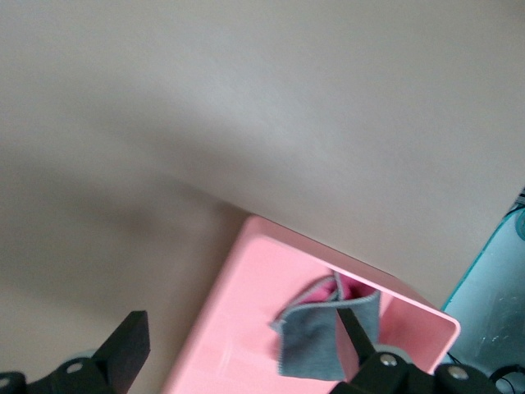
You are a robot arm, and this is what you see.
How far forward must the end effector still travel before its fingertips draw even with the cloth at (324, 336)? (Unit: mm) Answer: About 238 mm.
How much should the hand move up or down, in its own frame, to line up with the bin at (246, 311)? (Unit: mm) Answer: Down 113 mm.
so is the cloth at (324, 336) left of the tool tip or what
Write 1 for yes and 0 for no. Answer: 0
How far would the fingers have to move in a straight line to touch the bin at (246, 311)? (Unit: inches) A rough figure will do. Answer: About 10 in.
